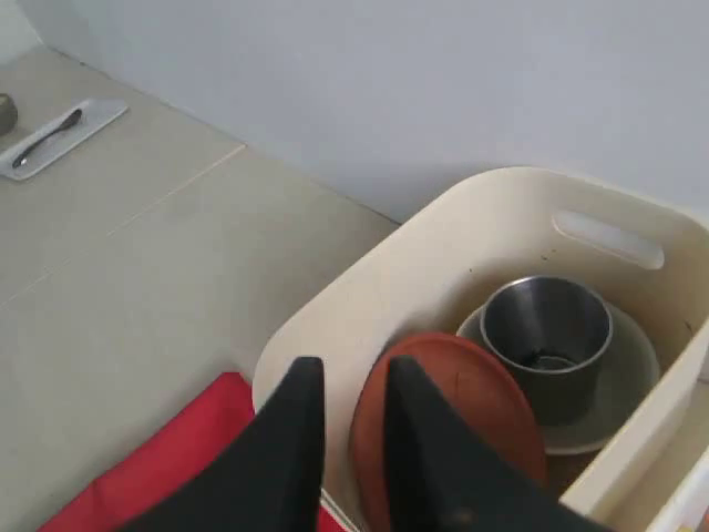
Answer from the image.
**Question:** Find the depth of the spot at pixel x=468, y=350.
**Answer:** 33.3 centimetres.

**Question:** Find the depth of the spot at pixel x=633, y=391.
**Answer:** 33.7 centimetres.

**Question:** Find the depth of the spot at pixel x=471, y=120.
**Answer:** 38.8 centimetres.

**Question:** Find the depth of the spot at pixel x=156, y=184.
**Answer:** 80.5 centimetres.

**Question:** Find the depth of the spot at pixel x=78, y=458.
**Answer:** 48.7 centimetres.

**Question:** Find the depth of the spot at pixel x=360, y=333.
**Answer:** 36.9 centimetres.

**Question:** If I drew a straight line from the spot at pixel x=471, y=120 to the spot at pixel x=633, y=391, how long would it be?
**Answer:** 20.5 centimetres.

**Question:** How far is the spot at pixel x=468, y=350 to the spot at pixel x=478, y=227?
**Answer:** 10.3 centimetres.

